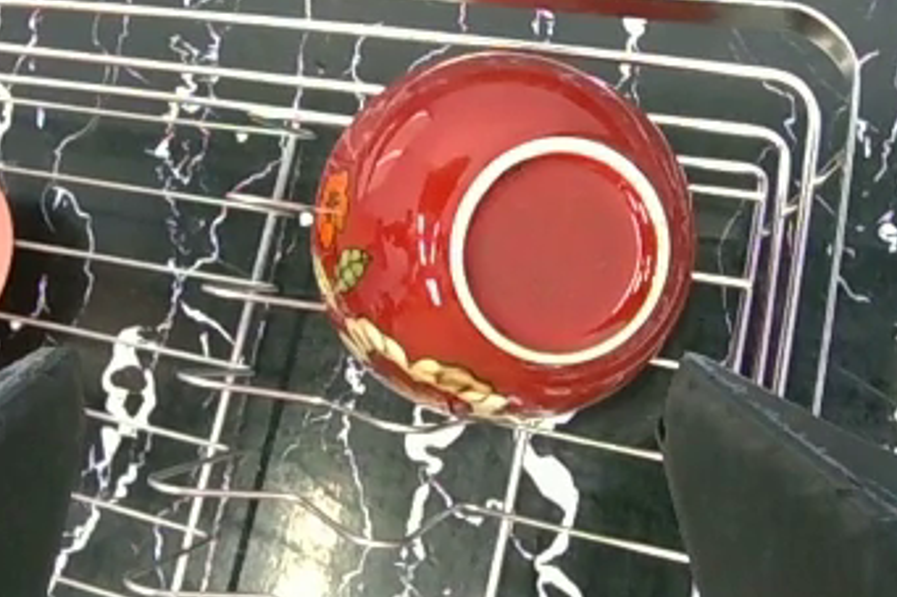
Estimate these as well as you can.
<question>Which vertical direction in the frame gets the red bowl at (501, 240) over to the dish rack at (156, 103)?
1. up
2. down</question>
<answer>1.</answer>
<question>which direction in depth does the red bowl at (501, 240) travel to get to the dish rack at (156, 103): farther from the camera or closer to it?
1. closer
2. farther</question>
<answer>2.</answer>
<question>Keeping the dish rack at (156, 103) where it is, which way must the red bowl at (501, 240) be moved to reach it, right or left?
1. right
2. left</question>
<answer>2.</answer>
